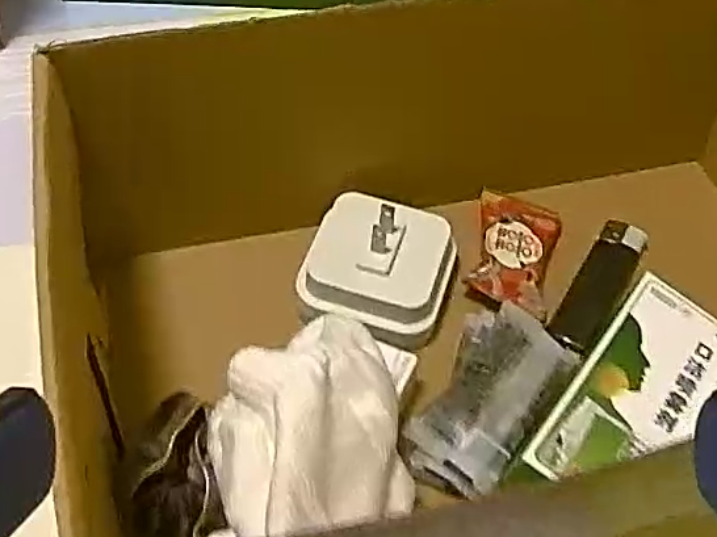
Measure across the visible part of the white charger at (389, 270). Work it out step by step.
Real span ≈ 6.5 cm
Opposite edges: (312, 238), (449, 295)
Span in the image = √((449 − 312)² + (295 − 238)²) = 148 px
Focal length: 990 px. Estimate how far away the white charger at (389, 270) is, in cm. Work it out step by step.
Distance from the camera = focal length × real span / span in the image = 990 × 6.5 / 148 = 43.5 cm
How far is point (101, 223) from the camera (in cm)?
43.1
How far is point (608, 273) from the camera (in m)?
0.456
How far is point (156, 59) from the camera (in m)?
0.378
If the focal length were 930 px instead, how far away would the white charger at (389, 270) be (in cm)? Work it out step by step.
Distance from the camera = focal length × real span / span in the image = 930 × 6.5 / 148 = 40.8 cm
